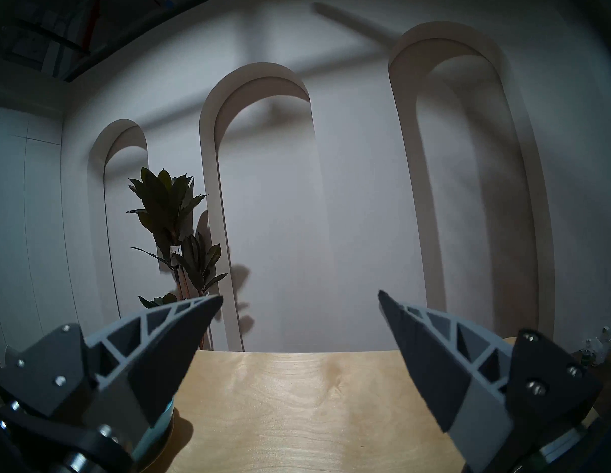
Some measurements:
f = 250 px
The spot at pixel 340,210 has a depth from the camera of 1.4 m.
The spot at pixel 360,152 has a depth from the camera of 1.4 m.
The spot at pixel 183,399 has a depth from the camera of 0.4 m.
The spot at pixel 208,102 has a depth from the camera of 1.6 m.
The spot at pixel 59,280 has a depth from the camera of 1.9 m.
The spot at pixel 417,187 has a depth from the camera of 1.5 m.
